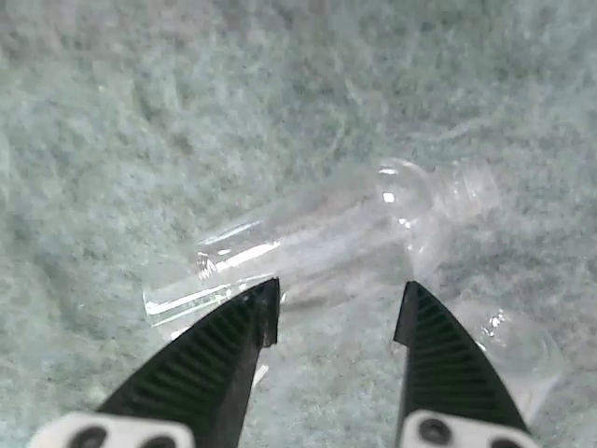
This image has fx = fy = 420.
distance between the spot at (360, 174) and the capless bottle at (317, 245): 3.1 centimetres
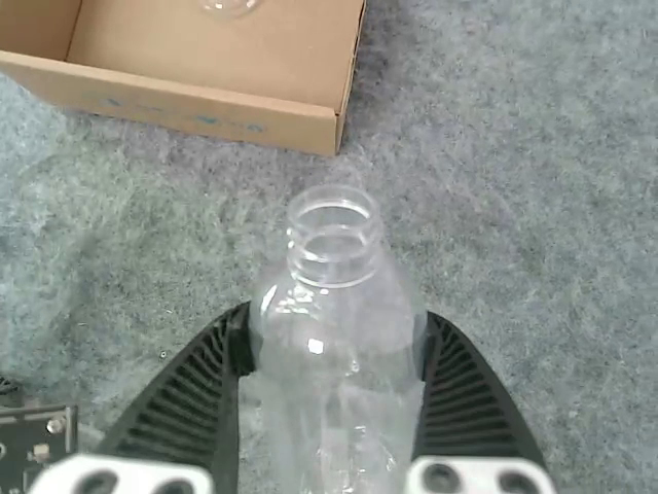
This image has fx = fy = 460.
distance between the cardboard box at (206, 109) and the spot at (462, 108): 13.8 centimetres
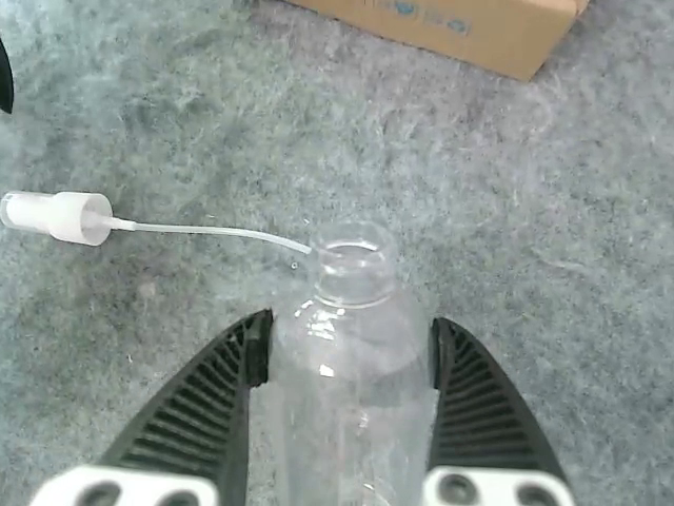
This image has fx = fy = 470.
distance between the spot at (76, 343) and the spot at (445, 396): 18.6 centimetres
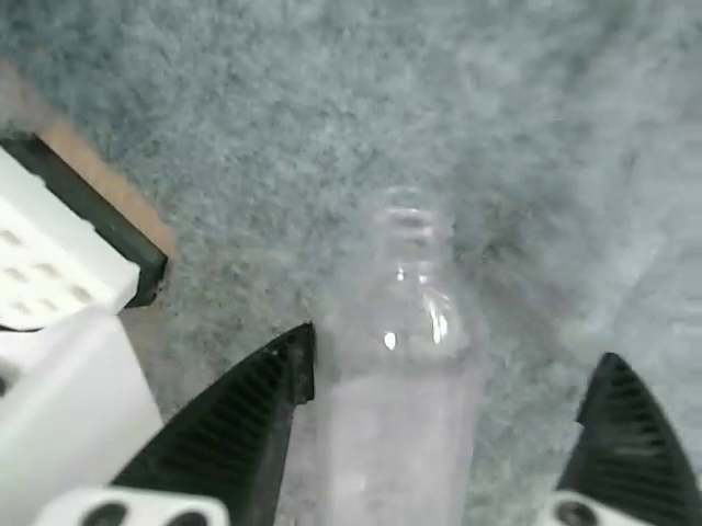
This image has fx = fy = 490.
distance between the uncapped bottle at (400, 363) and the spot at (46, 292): 9.7 centimetres
